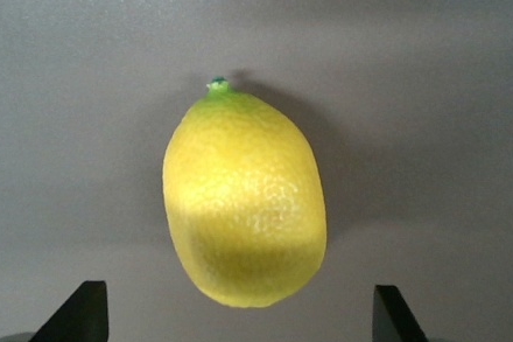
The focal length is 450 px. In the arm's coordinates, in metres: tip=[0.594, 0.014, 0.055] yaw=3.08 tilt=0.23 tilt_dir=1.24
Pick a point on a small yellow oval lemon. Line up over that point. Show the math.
Small yellow oval lemon: pixel (245, 199)
Where the gripper would land: (242, 300)
Gap right in the image ≈ 0.003 m
Gap up in the image ≈ 0.041 m
Image right, in the arm's axes = (cos(yaw), sin(yaw)) = (cos(3.08), sin(3.08)) = (-0.998, 0.062)
Image up, in the arm's axes = (-sin(yaw), cos(yaw)) = (-0.062, -0.998)
Move = gap right * image right + gap up * image up = 0.003 * (-0.998, 0.062) + 0.041 * (-0.062, -0.998) = (-0.006, -0.041) m
Target = tip + move = (0.594, 0.014) + (-0.006, -0.041) = (0.588, -0.027) m
Distance to move = sqrt((-0.006)^2 + (-0.041)^2) = 0.041 m
Lined up already (within 0.02 m)? 0.041 >= 0.02, so no
